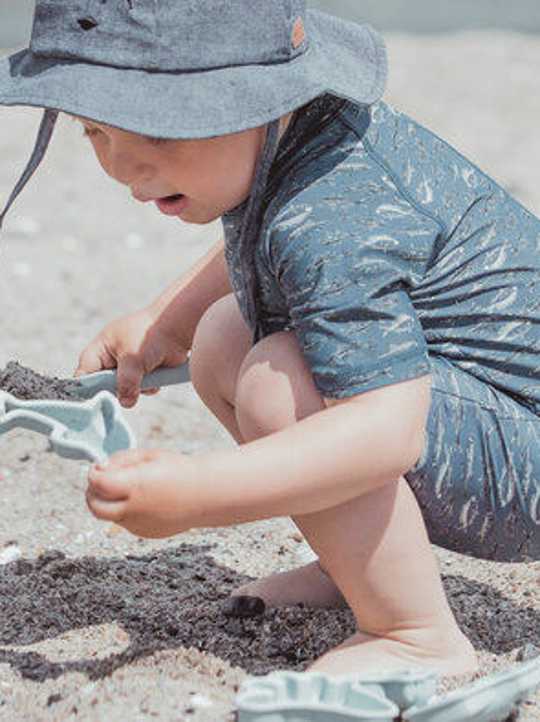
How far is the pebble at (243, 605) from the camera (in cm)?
246.7
